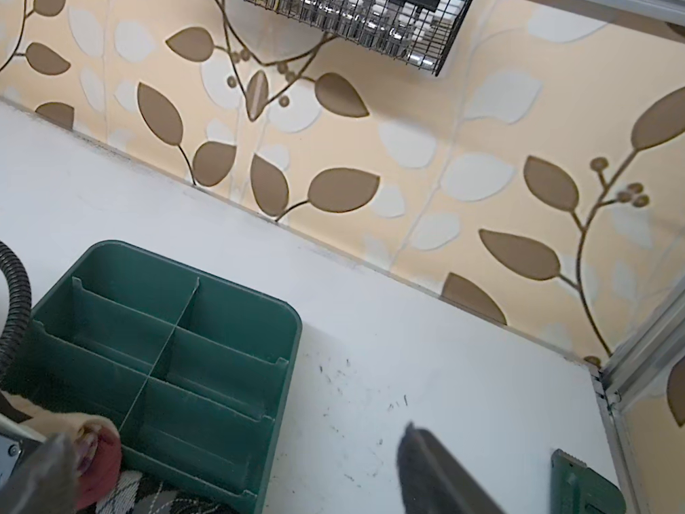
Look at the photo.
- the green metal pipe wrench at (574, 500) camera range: 53 cm
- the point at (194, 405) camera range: 39 cm
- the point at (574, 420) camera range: 63 cm
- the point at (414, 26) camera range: 43 cm
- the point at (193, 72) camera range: 67 cm
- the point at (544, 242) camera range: 68 cm
